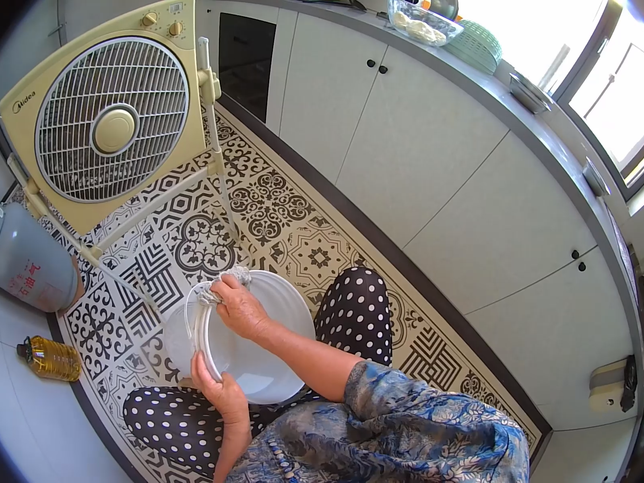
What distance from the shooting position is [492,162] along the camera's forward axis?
0.547 meters

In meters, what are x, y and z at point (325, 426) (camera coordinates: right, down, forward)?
(0.004, 0.251, 0.270)

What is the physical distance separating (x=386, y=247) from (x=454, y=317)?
0.446m

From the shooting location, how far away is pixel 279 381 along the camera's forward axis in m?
0.545

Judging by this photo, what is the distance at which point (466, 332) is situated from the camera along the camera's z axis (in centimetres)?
92.4

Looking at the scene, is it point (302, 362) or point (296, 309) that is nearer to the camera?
point (302, 362)

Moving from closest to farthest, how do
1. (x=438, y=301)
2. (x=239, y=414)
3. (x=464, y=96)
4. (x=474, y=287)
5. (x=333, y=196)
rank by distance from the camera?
1. (x=239, y=414)
2. (x=464, y=96)
3. (x=474, y=287)
4. (x=438, y=301)
5. (x=333, y=196)

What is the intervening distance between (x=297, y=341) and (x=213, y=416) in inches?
10.73

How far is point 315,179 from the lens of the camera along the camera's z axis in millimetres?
1183

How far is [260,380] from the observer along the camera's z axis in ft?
1.849

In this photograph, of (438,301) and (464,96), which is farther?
(438,301)

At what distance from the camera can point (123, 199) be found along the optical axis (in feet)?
2.818

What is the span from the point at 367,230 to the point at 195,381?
35.97 inches

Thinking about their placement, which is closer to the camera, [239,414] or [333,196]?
[239,414]

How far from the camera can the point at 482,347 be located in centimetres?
88.8

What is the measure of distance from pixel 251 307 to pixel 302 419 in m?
0.206

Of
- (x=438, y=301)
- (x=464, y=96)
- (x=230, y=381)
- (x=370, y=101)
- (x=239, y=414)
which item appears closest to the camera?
(x=239, y=414)

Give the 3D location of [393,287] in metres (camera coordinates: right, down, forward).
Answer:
(0.307, 0.195, 1.023)

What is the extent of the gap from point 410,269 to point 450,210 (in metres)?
0.363

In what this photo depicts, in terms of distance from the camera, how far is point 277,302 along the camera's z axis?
64.2cm

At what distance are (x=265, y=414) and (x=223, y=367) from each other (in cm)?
32.3

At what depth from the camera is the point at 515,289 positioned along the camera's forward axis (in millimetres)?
702

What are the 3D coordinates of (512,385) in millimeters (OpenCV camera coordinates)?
(944, 708, 800)
